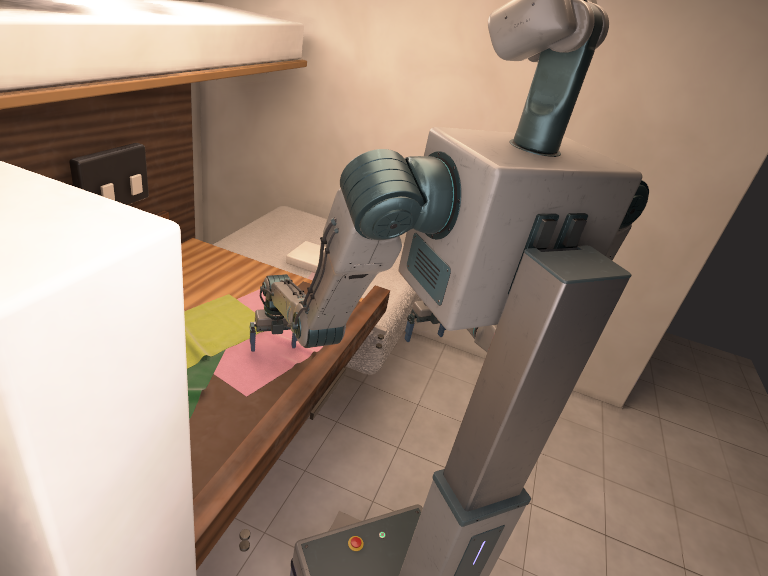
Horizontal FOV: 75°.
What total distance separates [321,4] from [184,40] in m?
0.920

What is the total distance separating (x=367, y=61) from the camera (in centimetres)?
234.6

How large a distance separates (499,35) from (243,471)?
924 millimetres

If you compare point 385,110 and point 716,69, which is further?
point 385,110

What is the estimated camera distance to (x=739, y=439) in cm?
263.4

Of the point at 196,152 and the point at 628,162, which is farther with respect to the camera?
the point at 196,152

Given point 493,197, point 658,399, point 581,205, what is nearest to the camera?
point 493,197

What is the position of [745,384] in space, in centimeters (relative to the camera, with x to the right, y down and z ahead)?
(224.7, 60.0, 308.7)

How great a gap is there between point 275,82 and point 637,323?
2188 millimetres

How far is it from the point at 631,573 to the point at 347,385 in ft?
4.589

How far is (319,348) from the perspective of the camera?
1.547 m

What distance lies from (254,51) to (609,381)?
2.331 meters

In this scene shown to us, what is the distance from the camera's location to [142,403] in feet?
1.943

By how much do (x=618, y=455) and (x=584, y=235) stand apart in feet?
6.561

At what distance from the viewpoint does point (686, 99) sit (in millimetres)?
1974

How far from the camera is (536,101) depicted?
73.1 centimetres

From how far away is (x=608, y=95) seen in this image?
206.2 centimetres

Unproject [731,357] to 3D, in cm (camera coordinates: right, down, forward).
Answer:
(233.3, 46.7, 333.4)

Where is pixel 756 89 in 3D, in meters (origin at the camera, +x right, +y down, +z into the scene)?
(1.413, -0.753, 1.883)

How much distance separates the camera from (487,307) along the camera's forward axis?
0.784 meters

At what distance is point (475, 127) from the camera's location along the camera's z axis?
2305 mm

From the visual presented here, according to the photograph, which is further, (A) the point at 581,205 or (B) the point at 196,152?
(B) the point at 196,152

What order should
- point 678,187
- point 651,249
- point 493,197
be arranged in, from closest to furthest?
point 493,197
point 678,187
point 651,249
